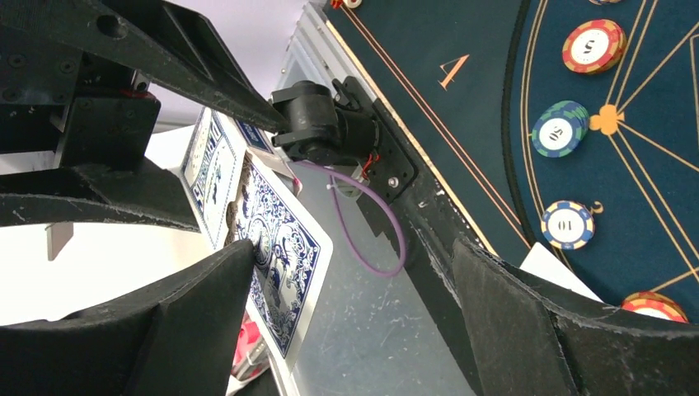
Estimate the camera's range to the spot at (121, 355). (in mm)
approx. 64 millimeters
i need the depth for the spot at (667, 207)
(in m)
approx. 0.261 meters
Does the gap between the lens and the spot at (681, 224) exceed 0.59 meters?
nope
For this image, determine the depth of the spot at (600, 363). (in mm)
approx. 60 millimeters
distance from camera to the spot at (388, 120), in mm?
approx. 483 millimeters
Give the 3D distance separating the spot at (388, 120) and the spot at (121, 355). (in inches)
approx. 17.7 inches
